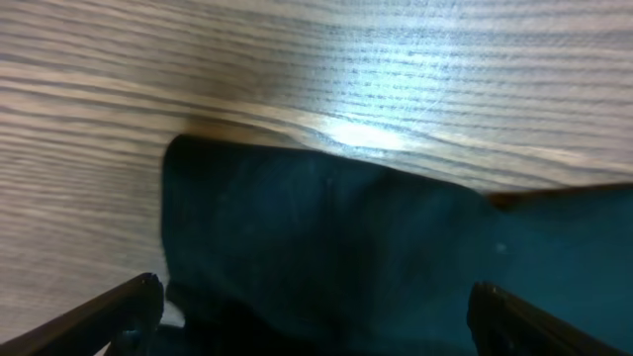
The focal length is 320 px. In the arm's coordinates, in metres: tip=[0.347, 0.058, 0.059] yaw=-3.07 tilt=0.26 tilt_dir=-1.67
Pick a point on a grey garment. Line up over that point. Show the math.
Grey garment: at (348, 245)
Spot straight below the gripper: (309, 217)
Error right in the picture ≈ 0.020 m
Error up in the picture ≈ -0.015 m
Picture right, in the arm's axes = (cos(yaw), sin(yaw)) = (cos(-3.07), sin(-3.07)) = (-0.997, -0.072)
Picture up, in the arm's axes = (-sin(yaw), cos(yaw)) = (0.072, -0.997)
Move = error right · picture right + error up · picture up = 0.020 · (-0.997, -0.072) + (-0.015) · (0.072, -0.997) = (-0.021, 0.014) m
New position = tip + move = (0.347, 0.058) + (-0.021, 0.014) = (0.326, 0.072) m
Distance to move = √((-0.021)² + 0.014²) = 0.025 m
Lined up before the move (within 0.02 m)? 0.025 ≥ 0.02, so no
